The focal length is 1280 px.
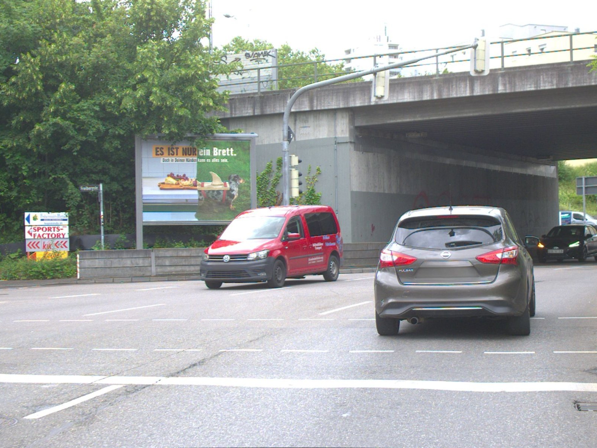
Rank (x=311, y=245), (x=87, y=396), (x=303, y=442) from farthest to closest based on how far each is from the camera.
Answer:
1. (x=311, y=245)
2. (x=87, y=396)
3. (x=303, y=442)

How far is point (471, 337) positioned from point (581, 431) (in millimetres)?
6294

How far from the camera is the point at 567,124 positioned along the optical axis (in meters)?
46.4

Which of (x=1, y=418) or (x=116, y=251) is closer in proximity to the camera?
(x=1, y=418)

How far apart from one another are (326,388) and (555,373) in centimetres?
218

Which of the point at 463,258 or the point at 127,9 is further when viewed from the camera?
the point at 127,9

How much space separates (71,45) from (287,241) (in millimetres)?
14439

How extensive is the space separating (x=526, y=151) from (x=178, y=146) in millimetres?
23496

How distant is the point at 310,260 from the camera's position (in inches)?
1129

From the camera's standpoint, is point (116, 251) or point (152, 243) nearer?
point (116, 251)

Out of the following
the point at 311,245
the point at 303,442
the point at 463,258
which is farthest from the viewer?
the point at 311,245

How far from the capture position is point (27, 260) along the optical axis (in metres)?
39.5

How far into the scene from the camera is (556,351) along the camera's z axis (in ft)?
43.4

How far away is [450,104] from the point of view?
142ft

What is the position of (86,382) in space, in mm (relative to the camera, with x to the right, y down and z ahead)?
(-1846, 1370, 11103)

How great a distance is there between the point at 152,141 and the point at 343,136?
25.9 feet

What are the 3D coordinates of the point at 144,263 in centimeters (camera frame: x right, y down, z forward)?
(-442, 111, 3659)

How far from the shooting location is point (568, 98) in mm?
41224

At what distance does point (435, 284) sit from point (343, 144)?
101ft

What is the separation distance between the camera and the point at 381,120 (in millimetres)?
44402

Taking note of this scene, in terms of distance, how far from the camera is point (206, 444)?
8171 millimetres

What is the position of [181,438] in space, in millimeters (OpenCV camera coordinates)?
(-764, 1389, 8332)

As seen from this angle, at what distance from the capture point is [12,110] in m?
41.0
